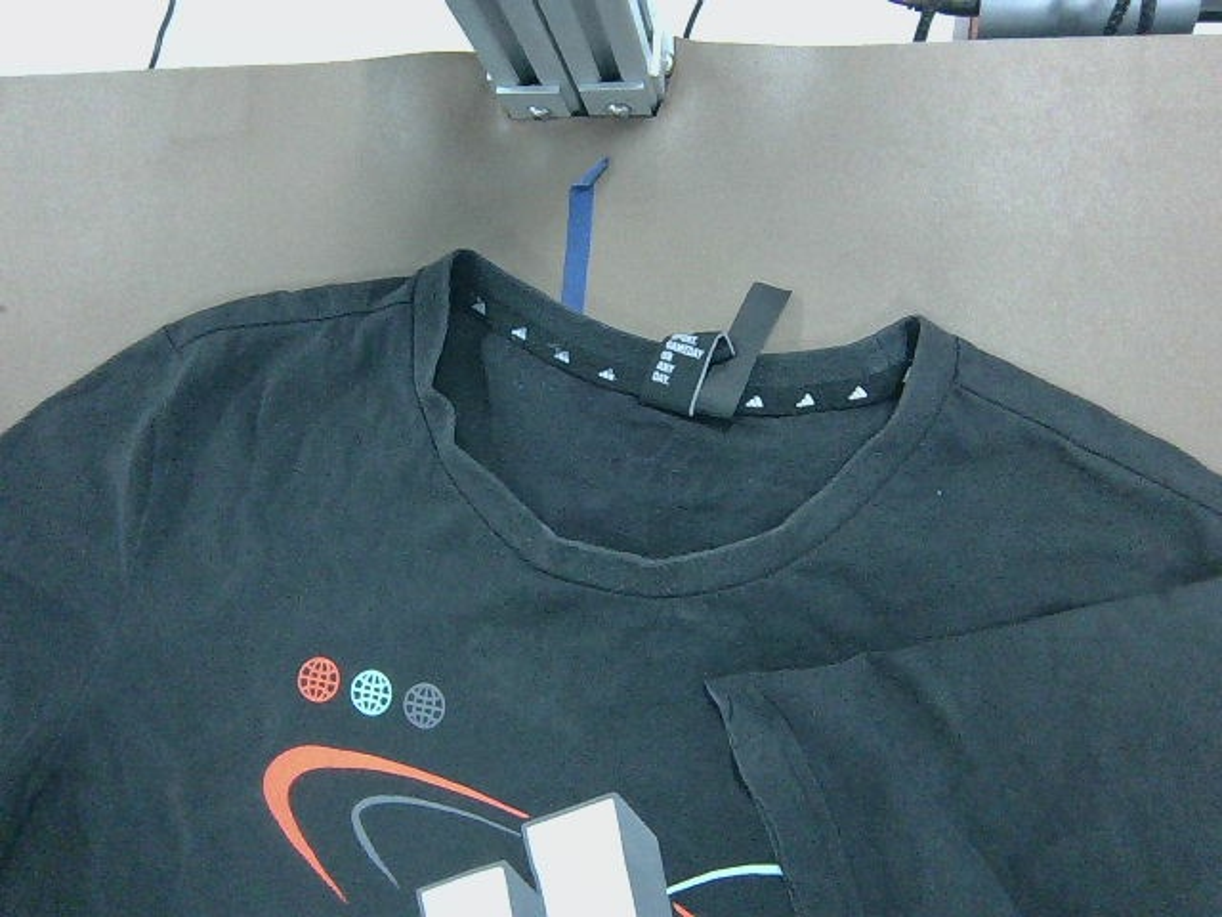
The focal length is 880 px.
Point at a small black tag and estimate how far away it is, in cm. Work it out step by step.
Location: (673, 383)
Endpoints: (659, 406), (708, 333)
Span in the image = sqrt((708 - 659)^2 + (406 - 333)^2) = 88 px
Physical span ≈ 3.3 cm
Depth = focal length * physical span / span in the image = 880 * 3.3 / 88 = 33.0 cm
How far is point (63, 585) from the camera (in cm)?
38.5
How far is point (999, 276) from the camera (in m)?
0.329
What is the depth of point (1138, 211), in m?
0.322
